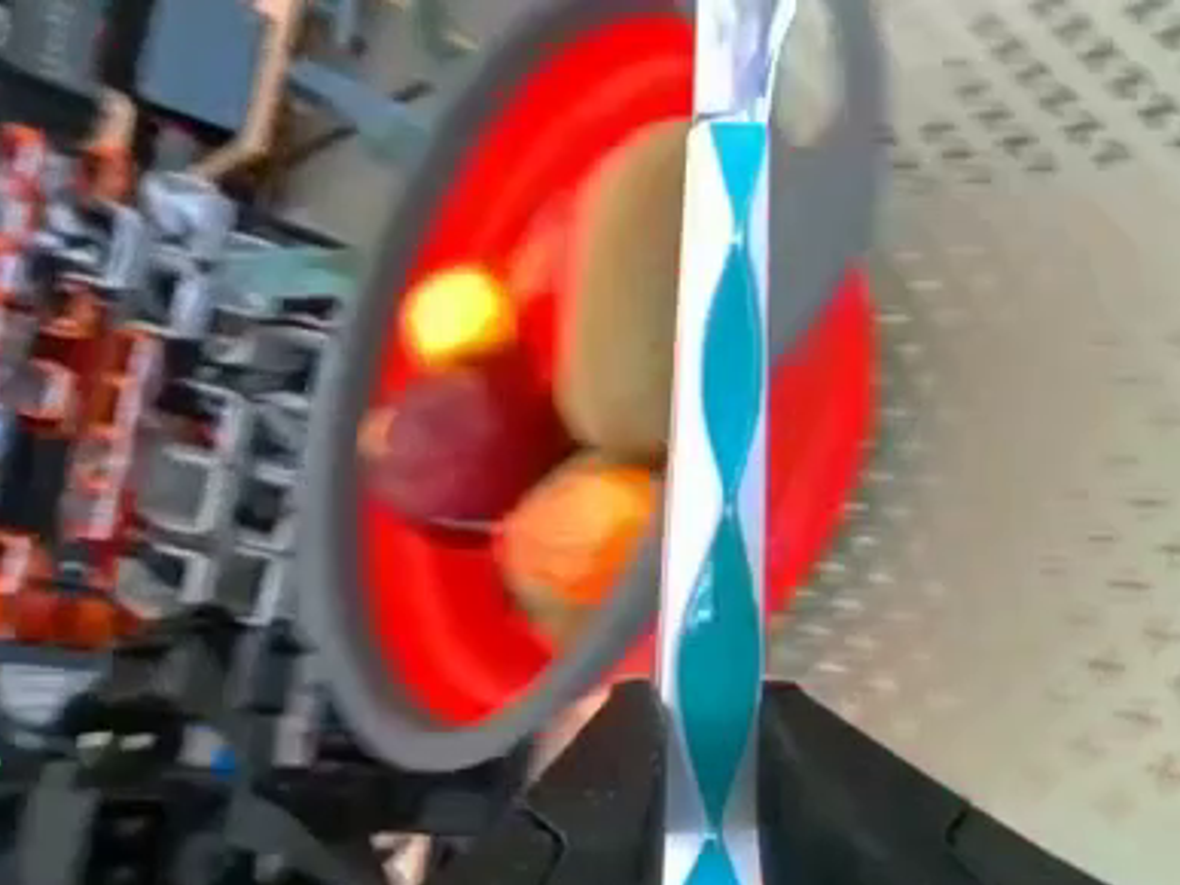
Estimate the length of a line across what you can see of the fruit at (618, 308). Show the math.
Physical span ≈ 6.0 cm
Edges: (609, 448), (629, 141)
Span in the image = √((629 - 609)² + (448 - 141)²) = 308 px
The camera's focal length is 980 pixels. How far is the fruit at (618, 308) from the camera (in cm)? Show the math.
Depth = focal length × physical span / span in the image = 980 × 6.0 / 308 = 19.1 cm
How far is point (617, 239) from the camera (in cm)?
18.9
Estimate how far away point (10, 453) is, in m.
1.913
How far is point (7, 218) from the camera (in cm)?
180.2
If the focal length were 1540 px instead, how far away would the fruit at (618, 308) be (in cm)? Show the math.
Depth = focal length × physical span / span in the image = 1540 × 6.0 / 308 = 30.0 cm
